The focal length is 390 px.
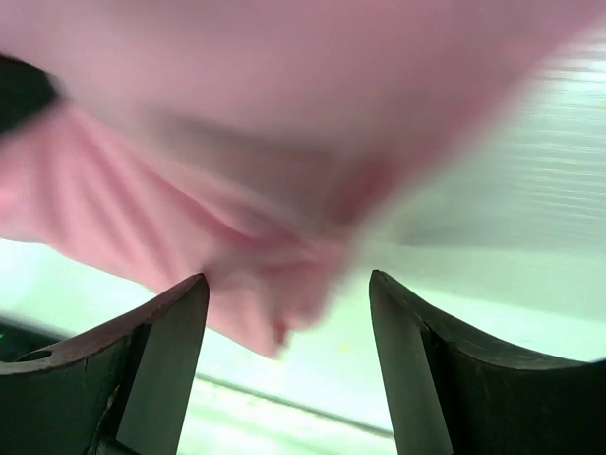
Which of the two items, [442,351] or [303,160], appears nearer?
[442,351]

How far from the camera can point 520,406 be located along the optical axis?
0.162ft

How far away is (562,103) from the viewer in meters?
0.10

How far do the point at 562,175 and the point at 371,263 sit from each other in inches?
3.11

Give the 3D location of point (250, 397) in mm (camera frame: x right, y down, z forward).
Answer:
(-47, 152, 345)

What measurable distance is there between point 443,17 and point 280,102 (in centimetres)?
5.3

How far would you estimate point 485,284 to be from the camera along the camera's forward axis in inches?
6.22

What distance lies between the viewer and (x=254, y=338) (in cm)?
22.0

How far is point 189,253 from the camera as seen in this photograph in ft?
0.61

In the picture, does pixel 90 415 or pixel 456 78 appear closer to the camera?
pixel 90 415

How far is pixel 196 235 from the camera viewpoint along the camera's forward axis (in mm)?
179

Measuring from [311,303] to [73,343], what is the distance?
129 millimetres

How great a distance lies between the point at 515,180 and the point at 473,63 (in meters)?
0.04

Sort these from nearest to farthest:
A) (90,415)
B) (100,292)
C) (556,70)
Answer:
(90,415), (556,70), (100,292)

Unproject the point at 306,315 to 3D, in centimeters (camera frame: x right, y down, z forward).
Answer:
(0.2, 4.7, 20.7)

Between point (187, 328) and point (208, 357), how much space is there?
206mm

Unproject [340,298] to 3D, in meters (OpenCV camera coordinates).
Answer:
(0.019, 0.036, 0.197)

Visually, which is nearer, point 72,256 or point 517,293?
point 517,293

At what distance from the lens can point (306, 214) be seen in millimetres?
159

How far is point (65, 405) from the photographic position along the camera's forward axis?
61mm

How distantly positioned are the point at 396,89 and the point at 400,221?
0.172 ft

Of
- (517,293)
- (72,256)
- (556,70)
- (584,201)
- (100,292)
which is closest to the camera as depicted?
(556,70)

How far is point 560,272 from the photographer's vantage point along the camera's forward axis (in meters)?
0.14
